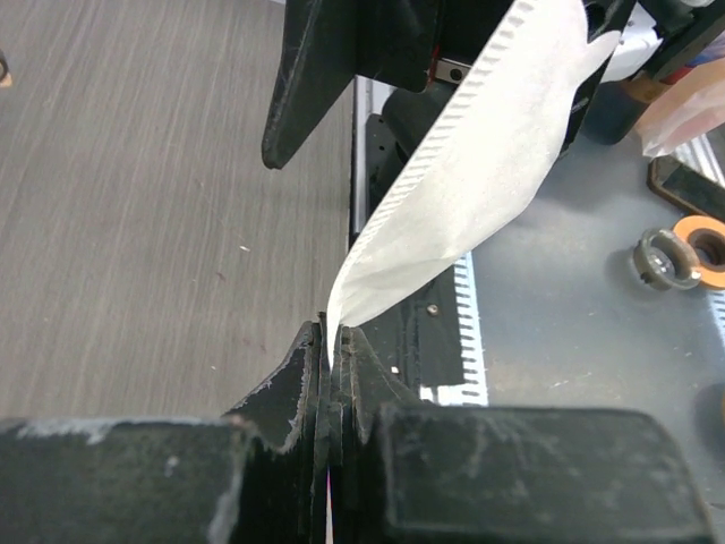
Please report the distance between the lens and pixel (233, 374). Report lengths in inches. Round it. Answer in JSON. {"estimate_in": 15}
Depth estimate for pixel (496, 292), please. Report lengths in inches. Round it. Answer in JSON. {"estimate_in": 20}
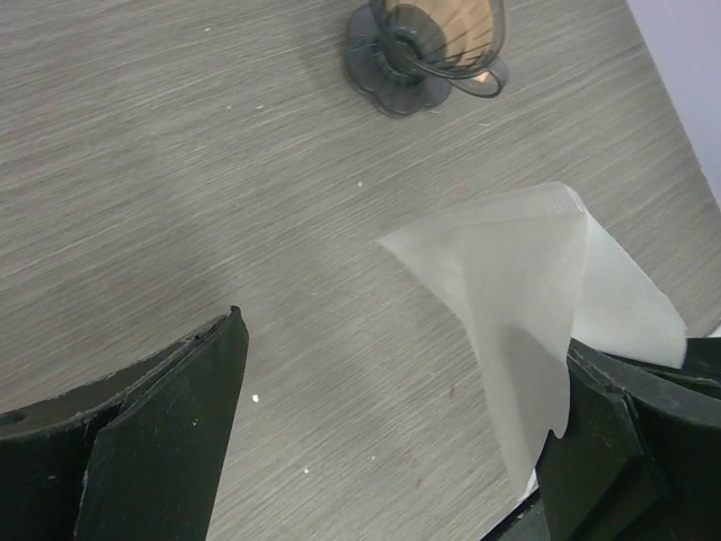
Please report the distance between the lens and pixel (701, 285). Report lengths in inches. Round it. Answer in JSON. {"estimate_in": 19}
Depth estimate for pixel (132, 86), please. Report lengths in inches. Round it. Answer in JSON. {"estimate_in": 13}
